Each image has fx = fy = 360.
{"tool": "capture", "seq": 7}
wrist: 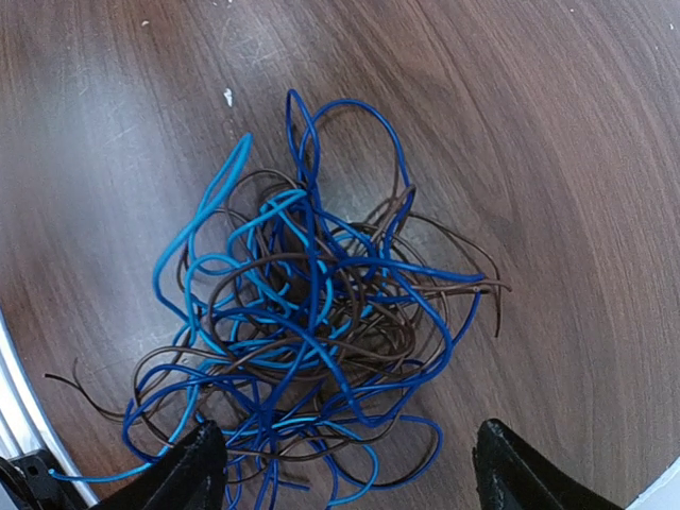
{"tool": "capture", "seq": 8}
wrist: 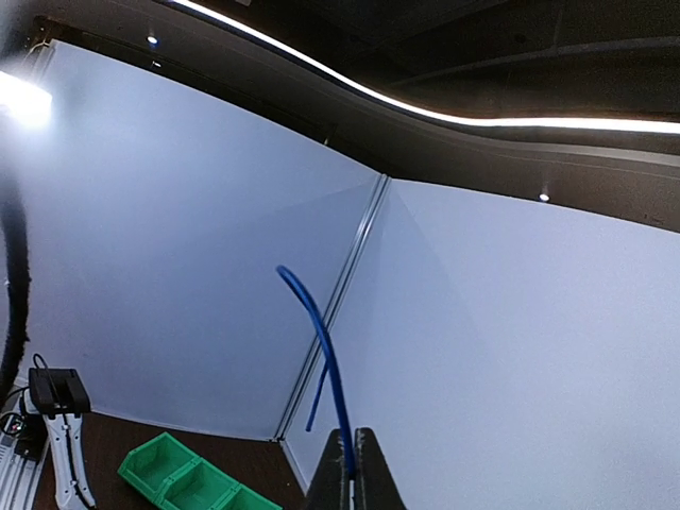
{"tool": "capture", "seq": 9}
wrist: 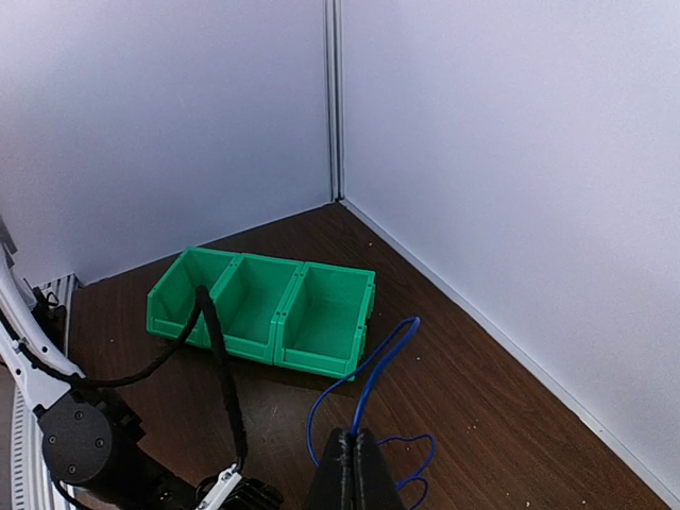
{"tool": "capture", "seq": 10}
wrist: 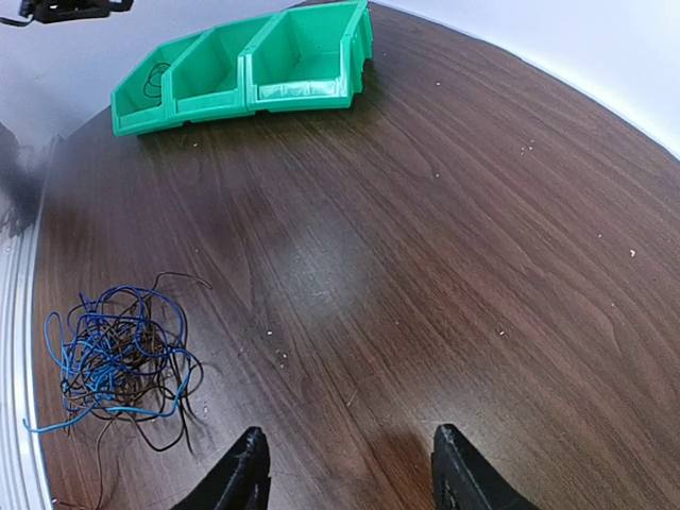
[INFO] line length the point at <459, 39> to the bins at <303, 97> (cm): 26.7
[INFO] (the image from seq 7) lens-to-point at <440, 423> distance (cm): 16.0
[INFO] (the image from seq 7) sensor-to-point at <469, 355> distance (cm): 16.1
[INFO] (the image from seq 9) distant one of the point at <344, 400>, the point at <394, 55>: point at <394, 55>
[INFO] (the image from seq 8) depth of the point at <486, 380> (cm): 59.9
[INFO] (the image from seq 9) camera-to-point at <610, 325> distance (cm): 38.9
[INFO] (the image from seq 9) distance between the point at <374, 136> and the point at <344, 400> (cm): 54.1
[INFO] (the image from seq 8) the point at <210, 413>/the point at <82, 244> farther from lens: point at <210, 413>
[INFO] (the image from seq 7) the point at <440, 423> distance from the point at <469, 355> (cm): 3.7
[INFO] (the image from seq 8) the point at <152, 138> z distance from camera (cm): 77.2
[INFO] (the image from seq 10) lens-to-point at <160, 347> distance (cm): 26.4
